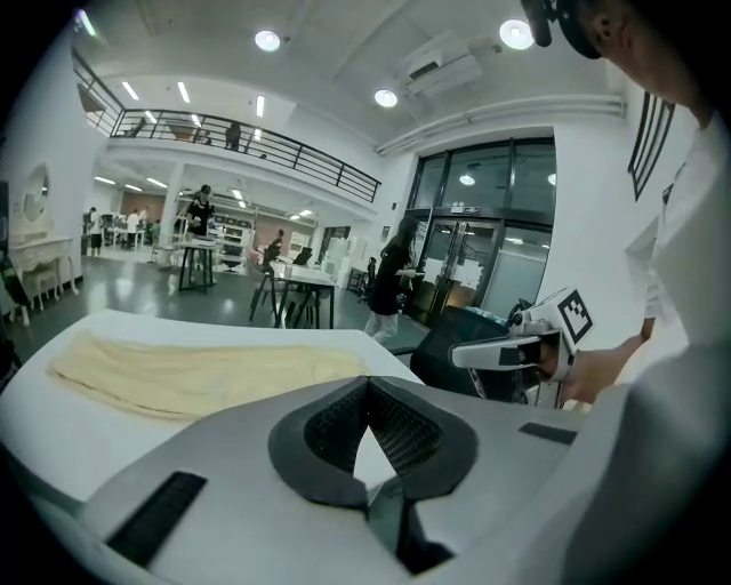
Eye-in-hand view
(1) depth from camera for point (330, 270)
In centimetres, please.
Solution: 636
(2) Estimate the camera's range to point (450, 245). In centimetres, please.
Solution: 351
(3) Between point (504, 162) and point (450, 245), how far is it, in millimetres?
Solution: 2238
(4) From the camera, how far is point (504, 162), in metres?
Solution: 2.58
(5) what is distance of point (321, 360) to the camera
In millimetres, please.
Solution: 516
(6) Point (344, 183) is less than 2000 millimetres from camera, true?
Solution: No.
